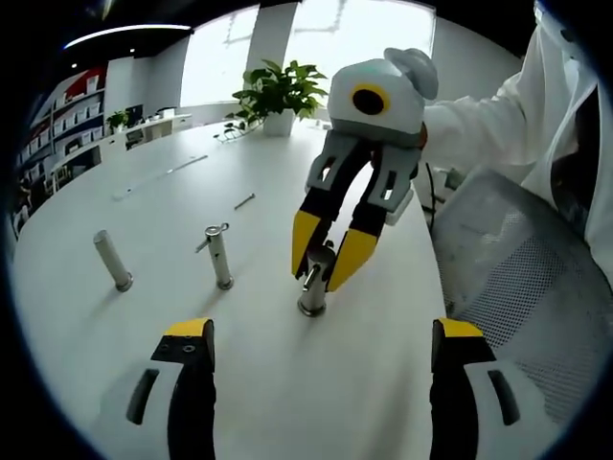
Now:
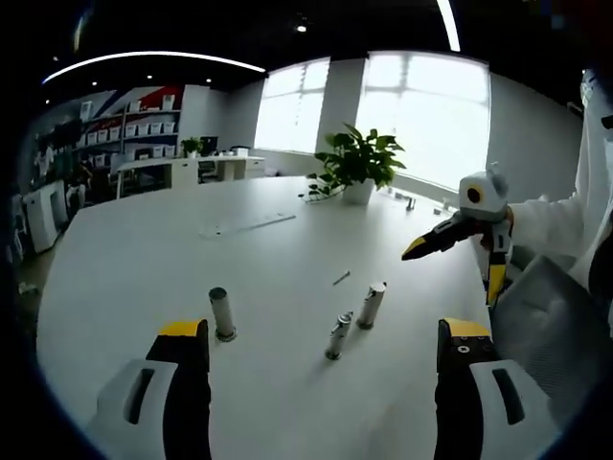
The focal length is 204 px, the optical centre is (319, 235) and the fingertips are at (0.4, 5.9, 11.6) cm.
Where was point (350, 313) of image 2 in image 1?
[224, 225]
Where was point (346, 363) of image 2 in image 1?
[238, 291]
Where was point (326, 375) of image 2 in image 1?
[217, 307]
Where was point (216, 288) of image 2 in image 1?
[100, 232]
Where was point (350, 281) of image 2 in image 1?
[255, 203]
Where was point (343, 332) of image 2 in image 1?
[217, 248]
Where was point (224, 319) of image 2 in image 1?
[116, 266]
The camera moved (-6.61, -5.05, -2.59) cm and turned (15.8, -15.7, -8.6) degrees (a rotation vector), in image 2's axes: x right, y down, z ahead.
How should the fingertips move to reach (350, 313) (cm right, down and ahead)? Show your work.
Match in image 1: (224, 225)
Lens distortion: too large to triangulate
Depth by eye ~ 19.3 cm
Right of the camera ~ 3.1 cm
Down from the camera ~ 7.9 cm
From the fingertips = (right, down, depth) - fingertips = (3.1, 7.9, 19.3) - (0.4, 5.9, 11.6) = (2.7, 2.0, 7.7) cm
Between the fingers? no
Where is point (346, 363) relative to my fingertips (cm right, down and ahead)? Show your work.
Match in image 1: (238, 291)
Lens distortion: too large to triangulate
Depth by eye ~ 19.5 cm
Right of the camera ~ 3.0 cm
Down from the camera ~ 14.5 cm
From the fingertips = (right, down, depth) - fingertips = (3.0, 14.5, 19.5) - (0.4, 5.9, 11.6) = (2.6, 8.6, 7.9) cm
Between the fingers? no
